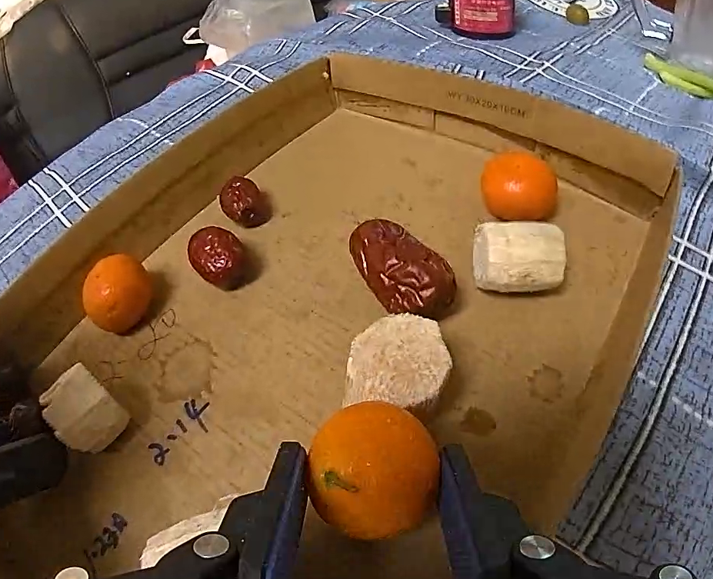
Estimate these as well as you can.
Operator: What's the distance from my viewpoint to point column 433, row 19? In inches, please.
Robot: 14.8 inches.
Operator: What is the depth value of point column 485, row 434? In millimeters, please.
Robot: 139 millimeters.
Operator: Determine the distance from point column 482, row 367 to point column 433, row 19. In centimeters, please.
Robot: 35.2 centimeters.
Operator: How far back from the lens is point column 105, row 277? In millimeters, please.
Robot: 169 millimeters.
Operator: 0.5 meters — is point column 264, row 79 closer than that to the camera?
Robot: Yes.
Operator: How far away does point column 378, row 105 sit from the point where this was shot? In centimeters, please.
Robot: 26.3 centimeters.
